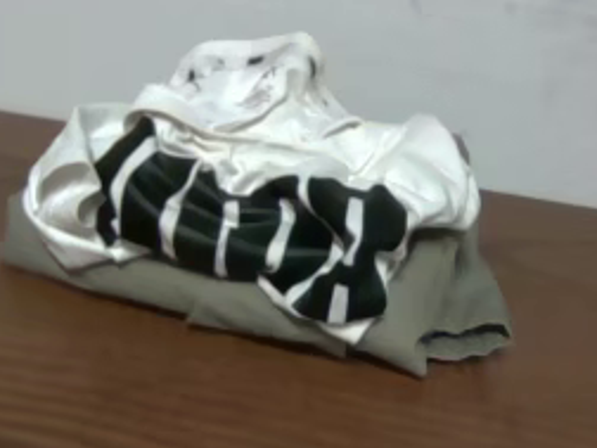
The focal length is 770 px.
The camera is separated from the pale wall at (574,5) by 0.54 m.
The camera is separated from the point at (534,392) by 0.38 m.
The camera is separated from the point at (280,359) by 0.39 m.
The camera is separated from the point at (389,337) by 0.37 m.
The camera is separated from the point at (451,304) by 0.40 m.
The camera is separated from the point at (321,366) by 0.39 m.
